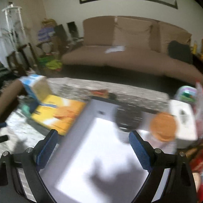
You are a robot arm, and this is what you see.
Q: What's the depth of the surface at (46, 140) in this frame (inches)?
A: About 3.2 in from the camera.
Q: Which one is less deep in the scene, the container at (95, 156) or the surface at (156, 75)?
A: That's the container at (95, 156).
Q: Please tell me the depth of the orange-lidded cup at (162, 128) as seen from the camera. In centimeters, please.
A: Roughly 18.5 cm from the viewpoint.
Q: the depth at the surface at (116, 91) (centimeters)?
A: It's about 49.9 cm away.
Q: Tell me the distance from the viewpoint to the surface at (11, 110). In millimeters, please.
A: It's about 708 mm away.
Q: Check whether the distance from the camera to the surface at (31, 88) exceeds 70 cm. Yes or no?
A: No.
